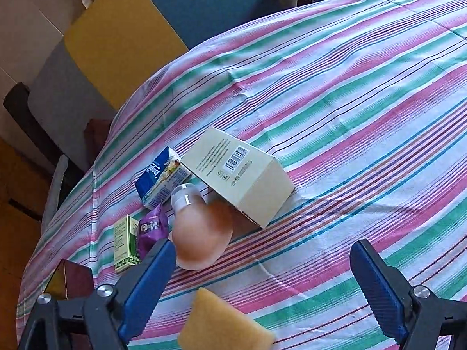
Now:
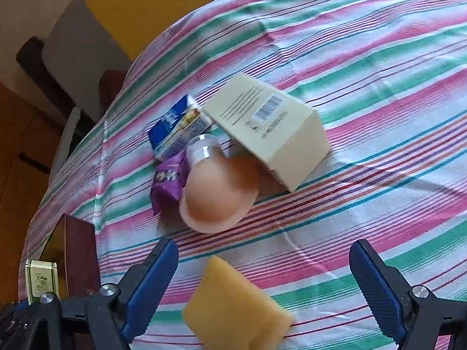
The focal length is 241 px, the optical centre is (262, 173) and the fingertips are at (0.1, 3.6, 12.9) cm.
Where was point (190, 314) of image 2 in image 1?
[184, 339]
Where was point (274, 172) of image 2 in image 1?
[245, 213]
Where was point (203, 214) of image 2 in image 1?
[189, 254]
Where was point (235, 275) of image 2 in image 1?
[221, 303]
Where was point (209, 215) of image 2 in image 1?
[194, 254]
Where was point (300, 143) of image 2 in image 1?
[264, 186]
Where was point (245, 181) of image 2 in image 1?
[222, 222]
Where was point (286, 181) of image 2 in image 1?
[256, 220]
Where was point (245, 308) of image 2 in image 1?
[233, 329]
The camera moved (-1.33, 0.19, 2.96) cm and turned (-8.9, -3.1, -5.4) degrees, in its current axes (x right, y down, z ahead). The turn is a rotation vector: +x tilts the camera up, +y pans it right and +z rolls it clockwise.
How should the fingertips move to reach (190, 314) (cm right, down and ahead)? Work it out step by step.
In image 1: (184, 339)
Lens distortion: too large to triangulate
Depth by eye ≈ 14.2 cm
Right of the camera ≈ -5.1 cm
Down from the camera ≈ 9.9 cm
Offset = (right, down, depth) - fingertips = (-5.1, 9.9, 14.2) - (0.1, 3.6, 12.9) = (-5.2, 6.3, 1.3) cm
Would the fingertips close on that exact spot? no
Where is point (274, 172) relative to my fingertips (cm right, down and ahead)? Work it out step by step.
In image 1: (245, 213)
Lens distortion: small
Corrected for the turn = (245, 213) rotated by (8.9, 3.1, 5.4) degrees = (256, 174)
Disparity in x = 256 - 274 = -18 px
Pixels from centre = 256 - 262 = -6 px
Depth = (focal length · move right - pixels from centre · move ahead) / disparity = (241 · (-1.33) - (-6) · 2.96) / (-18) = (-320.53 - (-17.76)) / (-18) = -302.77 / (-18) = 16.8 cm
Right of the camera = (x - centre x) · depth / focal length = (274 - 262) · 16.8 / 241 = 0.8 cm
Down from the camera = (y - centre y) · depth / focal length = (172 - 173) · 16.8 / 241 = -0.1 cm
Offset = (right, down, depth) - fingertips = (0.8, -0.1, 16.8) - (0.1, 3.6, 12.9) = (0.7, -3.7, 3.9) cm
Would the fingertips close on that exact spot? no
